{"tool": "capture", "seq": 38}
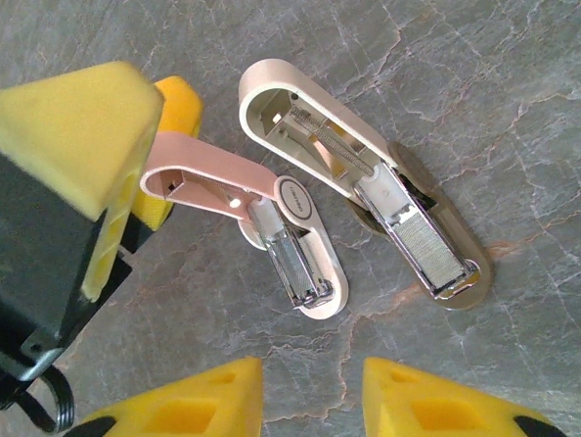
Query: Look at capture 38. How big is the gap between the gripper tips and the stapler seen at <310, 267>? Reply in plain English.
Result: I estimate 8.3 cm.
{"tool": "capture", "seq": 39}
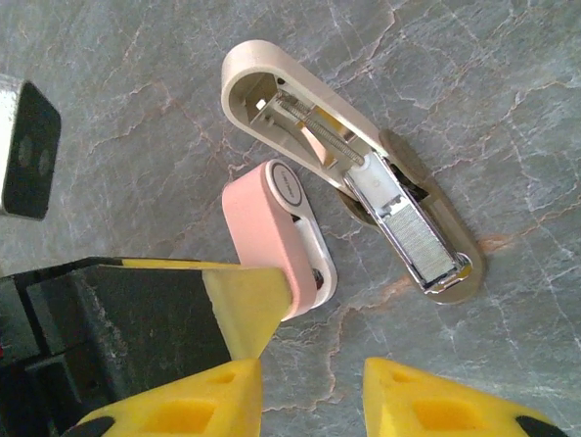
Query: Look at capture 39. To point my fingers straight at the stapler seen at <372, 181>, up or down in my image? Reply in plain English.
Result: Move the hand up.
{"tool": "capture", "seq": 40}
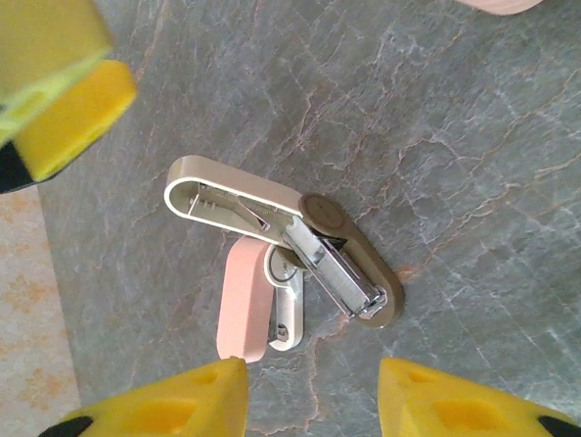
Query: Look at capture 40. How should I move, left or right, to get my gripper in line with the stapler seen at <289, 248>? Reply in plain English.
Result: Left, no doubt.
